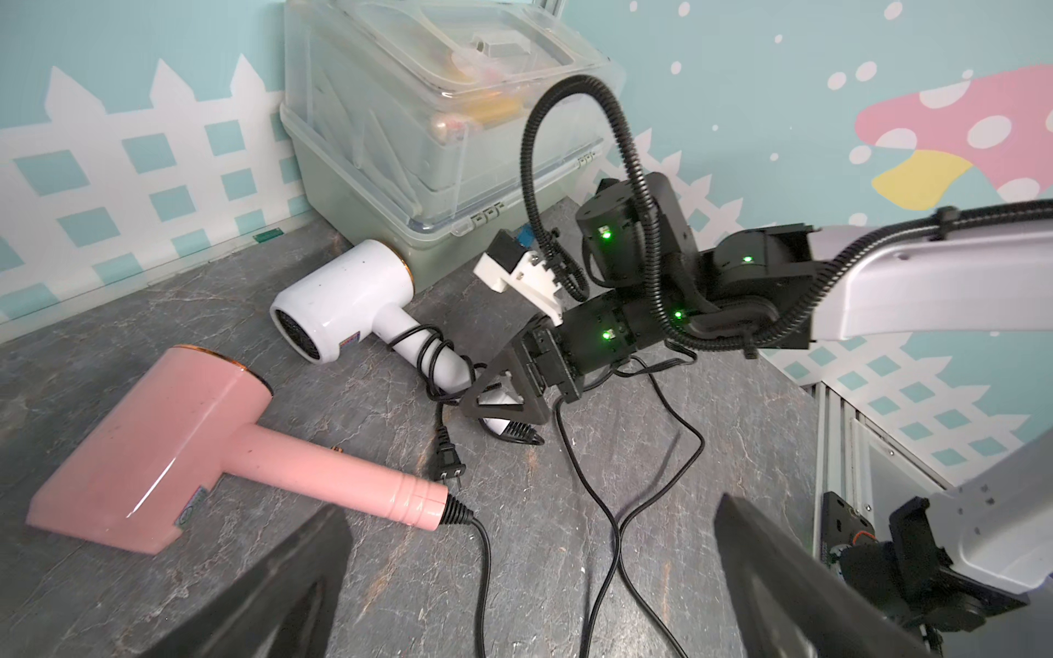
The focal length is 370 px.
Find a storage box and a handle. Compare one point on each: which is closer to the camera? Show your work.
Storage box: at (418, 80), depth ≈ 30.3 cm
Handle: at (268, 458), depth ≈ 26.8 cm
Comparison: 26.8 < 30.3
Closer to the camera: handle
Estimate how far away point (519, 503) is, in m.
0.356
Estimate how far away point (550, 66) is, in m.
0.440
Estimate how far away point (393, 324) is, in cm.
35.8
